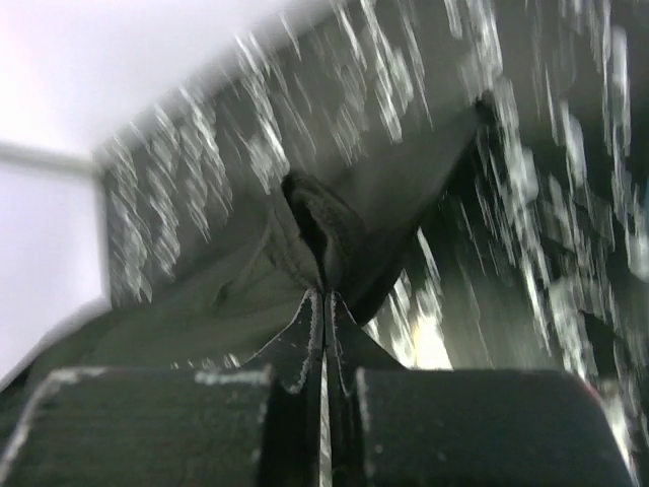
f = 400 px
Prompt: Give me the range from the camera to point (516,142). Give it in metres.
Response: Point (516,142) sits about 0.409 m away.

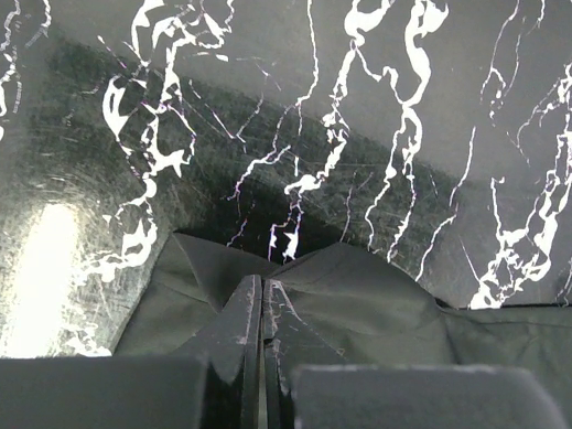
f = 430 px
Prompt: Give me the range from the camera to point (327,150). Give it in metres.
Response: Point (327,150) sits about 0.266 m away.

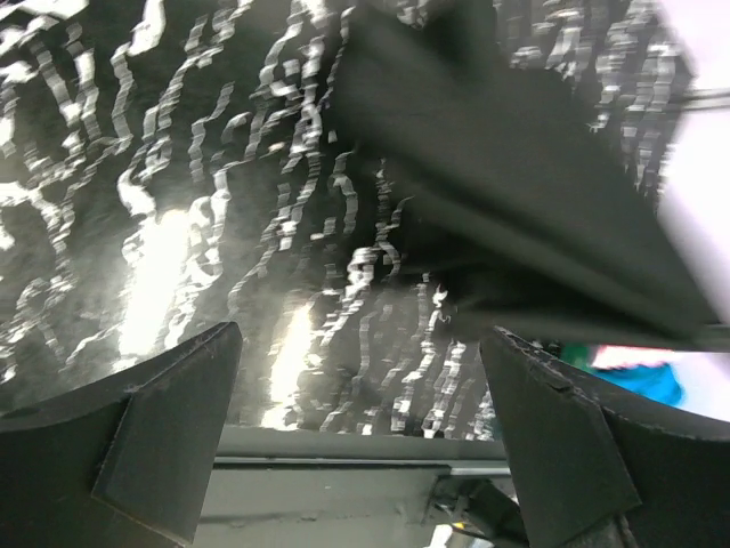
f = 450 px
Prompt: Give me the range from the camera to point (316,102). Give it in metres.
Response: Point (316,102) sits about 0.399 m away.

